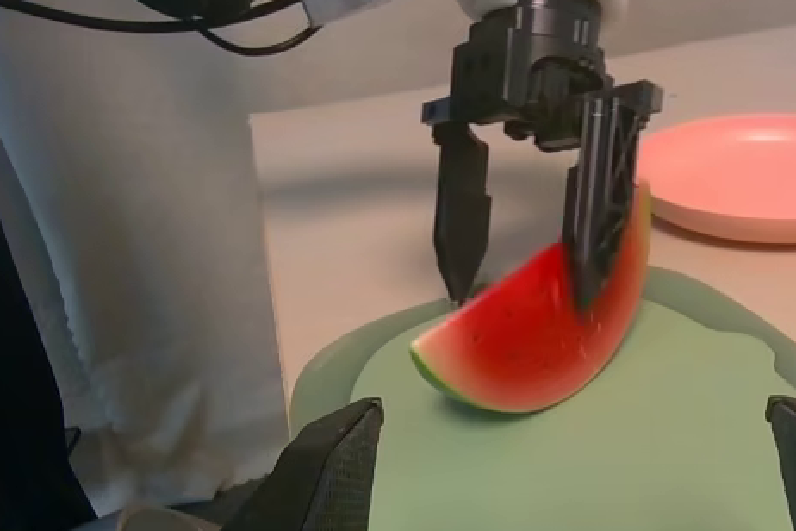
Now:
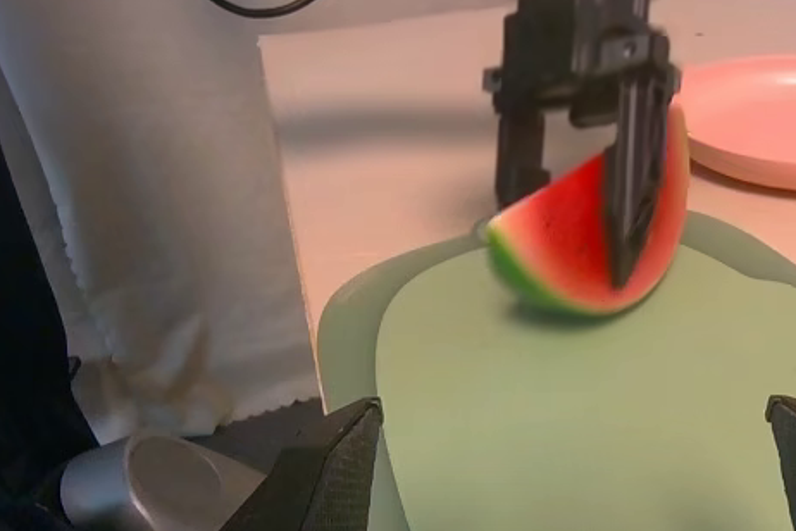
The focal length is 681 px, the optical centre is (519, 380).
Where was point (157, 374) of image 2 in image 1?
[157, 442]
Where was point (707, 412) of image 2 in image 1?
[669, 467]
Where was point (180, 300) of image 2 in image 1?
[178, 368]
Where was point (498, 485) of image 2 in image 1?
out of view
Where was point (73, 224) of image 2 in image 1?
[73, 299]
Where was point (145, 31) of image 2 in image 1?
[142, 114]
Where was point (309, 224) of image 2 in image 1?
[289, 296]
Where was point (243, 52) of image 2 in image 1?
[236, 128]
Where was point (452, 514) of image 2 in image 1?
out of view
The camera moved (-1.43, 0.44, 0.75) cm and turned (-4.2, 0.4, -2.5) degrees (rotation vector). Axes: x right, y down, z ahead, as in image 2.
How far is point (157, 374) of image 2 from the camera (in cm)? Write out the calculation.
Match in image 1: (157, 442)
Lens distortion: small
Corrected for the turn = (157, 442) rotated by (4.2, -0.4, 2.5) degrees = (151, 376)
Shift in x = 151 − 157 = -6 px, too small to triangulate
Depth ≈ 106.9 cm
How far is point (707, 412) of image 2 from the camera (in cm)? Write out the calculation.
Match in image 1: (669, 467)
Lens distortion: small
Corrected for the turn = (669, 467) rotated by (4.2, -0.4, 2.5) degrees = (660, 423)
Shift in x = 660 − 707 = -47 px
Pixels from centre = 660 − 519 = 141 px
Depth = (focal length × move right − pixels from centre × move ahead) ÷ shift = (681 × (-1.43) − 141 × 0.75) ÷ (-47) = (-973.83 − 105.75) ÷ (-47) = -1079.58 ÷ (-47) = 23.0 cm
